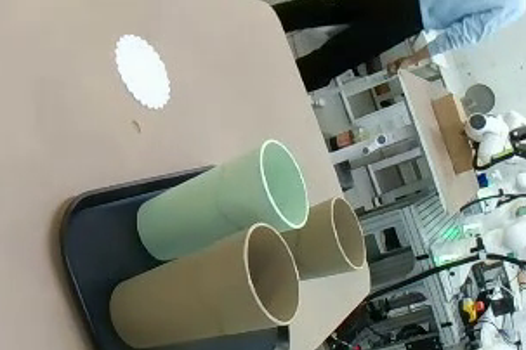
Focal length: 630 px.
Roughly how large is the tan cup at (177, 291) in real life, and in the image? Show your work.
Physical span ≈ 17.5 cm
Edge pixels: (110, 304), (296, 270)
Span in the image = sqrt((296 - 110)^2 + (304 - 270)^2) = 189 px
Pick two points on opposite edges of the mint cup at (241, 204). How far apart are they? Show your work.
Physical span ≈ 17.1 cm
Edge pixels: (150, 250), (301, 175)
Span in the image = sqrt((301 - 150)^2 + (250 - 175)^2) = 169 px
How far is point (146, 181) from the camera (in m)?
0.639
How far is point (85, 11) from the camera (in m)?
0.634
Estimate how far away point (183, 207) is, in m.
0.596
